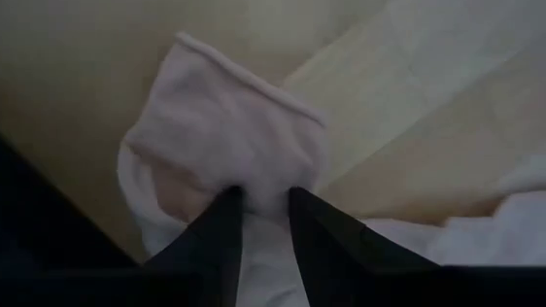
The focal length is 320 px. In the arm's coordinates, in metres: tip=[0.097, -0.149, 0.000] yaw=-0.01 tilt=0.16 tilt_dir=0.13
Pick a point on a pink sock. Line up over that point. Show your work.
Pink sock: pixel (262, 201)
Going straight down, the gripper lands at: (266, 201)
Gap right in the picture ≈ -0.002 m
Gap up in the picture ≈ 0.000 m
Picture right, in the arm's axes = (cos(yaw), sin(yaw)) = (cos(-0.01), sin(-0.01)) = (1.000, -0.010)
Picture up, in the arm's axes = (-sin(yaw), cos(yaw)) = (0.010, 1.000)
Move = gap right × picture right + gap up × picture up = -0.002 × (1.000, -0.010) + 0.000 × (0.010, 1.000) = (-0.002, 0.000) m
New position = tip + move = (0.097, -0.149) + (-0.002, 0.000) = (0.095, -0.149) m
Distance to move = √((-0.002)² + 0.000²) = 0.002 m
Lined up already (within 0.02 m)? 0.002 < 0.02, so yes
